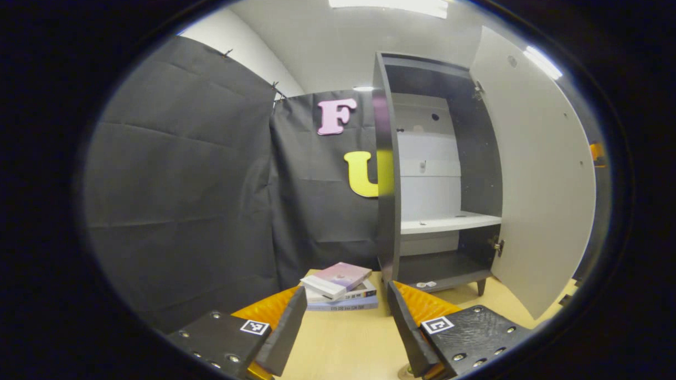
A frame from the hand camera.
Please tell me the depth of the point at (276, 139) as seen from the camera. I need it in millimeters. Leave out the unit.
1132
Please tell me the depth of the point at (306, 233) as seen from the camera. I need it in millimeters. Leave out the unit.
1025
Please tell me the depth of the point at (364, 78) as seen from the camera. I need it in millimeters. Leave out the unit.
2545
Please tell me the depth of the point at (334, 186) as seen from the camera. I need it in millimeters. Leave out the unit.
1062
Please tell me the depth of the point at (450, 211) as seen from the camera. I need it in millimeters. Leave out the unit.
656
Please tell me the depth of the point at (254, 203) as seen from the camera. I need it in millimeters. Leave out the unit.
941
